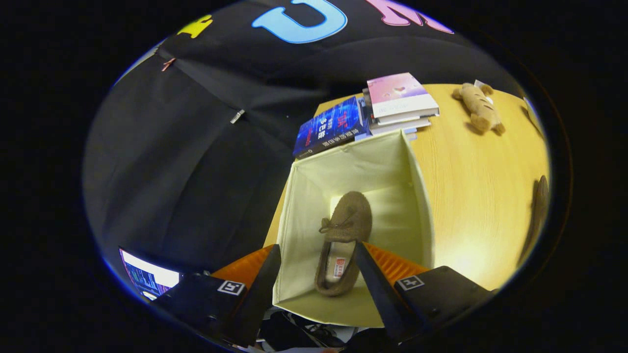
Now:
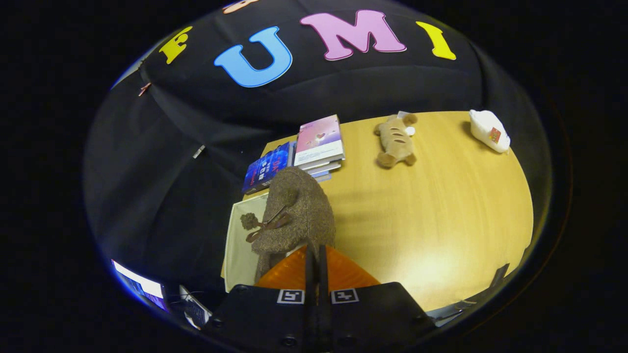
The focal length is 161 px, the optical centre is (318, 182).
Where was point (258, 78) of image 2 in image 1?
[309, 34]
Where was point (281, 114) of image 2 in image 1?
[339, 71]
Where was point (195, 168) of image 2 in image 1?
[232, 136]
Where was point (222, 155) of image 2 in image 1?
[264, 120]
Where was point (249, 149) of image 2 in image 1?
[297, 113]
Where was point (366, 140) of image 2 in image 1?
[447, 103]
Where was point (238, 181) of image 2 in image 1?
[284, 148]
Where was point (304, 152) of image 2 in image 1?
[384, 103]
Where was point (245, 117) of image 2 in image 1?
[293, 76]
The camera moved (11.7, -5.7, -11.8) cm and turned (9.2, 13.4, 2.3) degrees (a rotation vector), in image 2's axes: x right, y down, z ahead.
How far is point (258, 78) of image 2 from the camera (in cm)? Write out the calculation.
Same point in image 1: (309, 34)
Lens distortion: too large to triangulate
Estimated depth ≈ 52.3 cm
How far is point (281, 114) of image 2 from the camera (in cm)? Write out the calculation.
Same point in image 1: (339, 71)
Lens distortion: too large to triangulate
Estimated depth ≈ 71.8 cm
